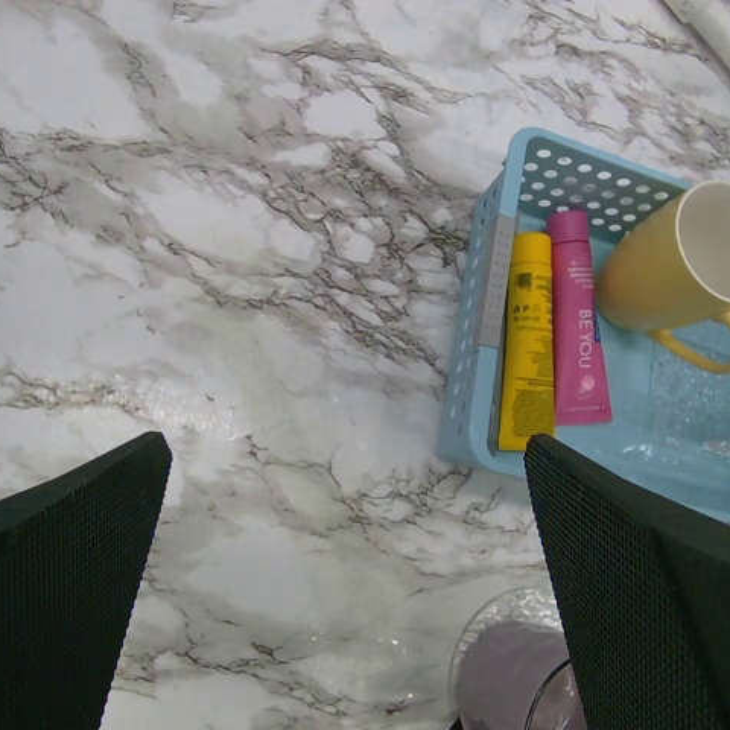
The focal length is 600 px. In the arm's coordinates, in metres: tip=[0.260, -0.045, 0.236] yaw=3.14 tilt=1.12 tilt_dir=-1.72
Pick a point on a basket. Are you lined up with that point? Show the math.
Basket: at (697, 437)
Where the gripper would land if lowered vertically: (254, 484)
Error right in the picture ≈ 0.330 m
Error up in the picture ≈ 0.039 m
Picture right, in the arm's axes = (cos(yaw), sin(yaw)) = (cos(3.14), sin(3.14)) = (-1.000, 0.002)
Picture up, in the arm's axes = (-sin(yaw), cos(yaw)) = (-0.002, -1.000)
Move = error right · picture right + error up · picture up = 0.330 · (-1.000, 0.002) + 0.039 · (-0.002, -1.000) = (-0.330, -0.038) m
Goal = tip + move = (0.260, -0.045) + (-0.330, -0.038) = (-0.070, -0.083) m
Length of the move = √((-0.330)² + (-0.038)²) = 0.332 m
Lined up (within 0.02 m)? 0.332 ≥ 0.02, so no
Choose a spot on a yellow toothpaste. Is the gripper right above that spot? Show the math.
Yellow toothpaste: at (528, 361)
Where the gripper would land if lowered vertically: (254, 484)
Error right in the picture ≈ 0.174 m
Error up in the picture ≈ 0.081 m
Picture right, in the arm's axes = (cos(yaw), sin(yaw)) = (cos(3.14), sin(3.14)) = (-1.000, 0.002)
Picture up, in the arm's axes = (-sin(yaw), cos(yaw)) = (-0.002, -1.000)
Move = error right · picture right + error up · picture up = 0.174 · (-1.000, 0.002) + 0.081 · (-0.002, -1.000) = (-0.174, -0.081) m
Goal = tip + move = (0.260, -0.045) + (-0.174, -0.081) = (0.086, -0.126) m
Length of the move = √((-0.174)² + (-0.081)²) = 0.192 m
Lined up (within 0.02 m)? 0.192 ≥ 0.02, so no
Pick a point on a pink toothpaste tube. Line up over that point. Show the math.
Pink toothpaste tube: at (583, 402)
Where the gripper would land if lowered vertically: (254, 484)
Error right in the picture ≈ 0.223 m
Error up in the picture ≈ 0.058 m
Picture right, in the arm's axes = (cos(yaw), sin(yaw)) = (cos(3.14), sin(3.14)) = (-1.000, 0.002)
Picture up, in the arm's axes = (-sin(yaw), cos(yaw)) = (-0.002, -1.000)
Move = error right · picture right + error up · picture up = 0.223 · (-1.000, 0.002) + 0.058 · (-0.002, -1.000) = (-0.223, -0.058) m
Goal = tip + move = (0.260, -0.045) + (-0.223, -0.058) = (0.037, -0.103) m
Length of the move = √((-0.223)² + (-0.058)²) = 0.230 m
Lined up before moving (within 0.02 m)? 0.230 ≥ 0.02, so no
